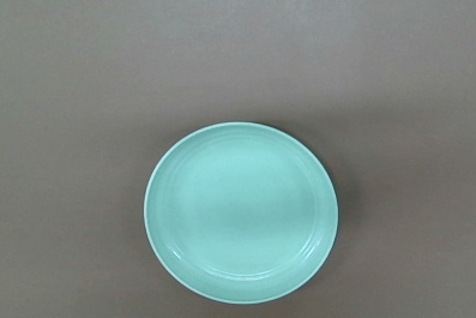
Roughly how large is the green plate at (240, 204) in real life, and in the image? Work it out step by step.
Real size: about 19.7 cm
Edge pixels: (144, 213), (337, 213)
Size in the image = 337 - 144 = 193 px
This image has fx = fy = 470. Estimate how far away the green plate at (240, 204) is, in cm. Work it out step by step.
Distance from the camera = focal length * real size / size in the image = 470 * 19.7 / 193 = 48.0 cm
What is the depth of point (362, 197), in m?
0.492
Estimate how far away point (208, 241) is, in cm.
50.0
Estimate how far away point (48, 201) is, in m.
0.497
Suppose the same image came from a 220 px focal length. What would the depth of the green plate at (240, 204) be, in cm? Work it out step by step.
Distance from the camera = focal length * real size / size in the image = 220 * 19.7 / 193 = 22.5 cm
